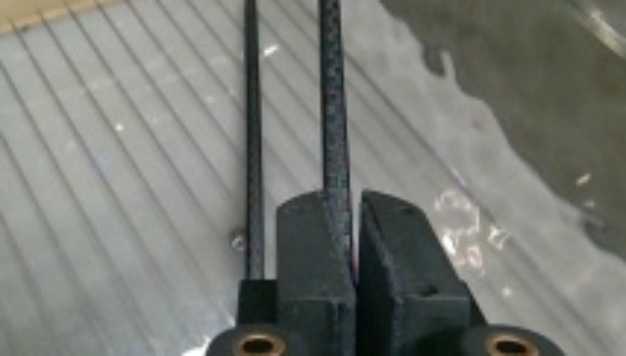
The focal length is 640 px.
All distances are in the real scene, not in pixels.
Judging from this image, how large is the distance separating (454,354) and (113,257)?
0.417 feet

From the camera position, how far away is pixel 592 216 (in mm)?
175

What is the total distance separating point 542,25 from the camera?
0.165 metres

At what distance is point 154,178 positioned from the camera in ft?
0.636

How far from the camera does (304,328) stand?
78 mm

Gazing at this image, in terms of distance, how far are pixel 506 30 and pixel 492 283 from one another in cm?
7.3

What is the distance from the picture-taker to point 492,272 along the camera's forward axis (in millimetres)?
193

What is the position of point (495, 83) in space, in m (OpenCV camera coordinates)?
(0.052, -0.027, 0.186)

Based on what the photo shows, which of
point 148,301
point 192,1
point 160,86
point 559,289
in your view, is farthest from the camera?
point 192,1

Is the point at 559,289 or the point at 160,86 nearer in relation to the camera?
the point at 559,289

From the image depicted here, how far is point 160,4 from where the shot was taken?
23.7 centimetres

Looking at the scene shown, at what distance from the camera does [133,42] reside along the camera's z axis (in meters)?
0.224

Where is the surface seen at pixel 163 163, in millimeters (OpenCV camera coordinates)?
(-47, -4, 198)

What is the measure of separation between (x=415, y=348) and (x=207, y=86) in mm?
158

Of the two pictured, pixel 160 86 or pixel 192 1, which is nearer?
pixel 160 86

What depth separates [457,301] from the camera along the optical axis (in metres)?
0.077

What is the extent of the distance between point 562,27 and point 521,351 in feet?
0.361

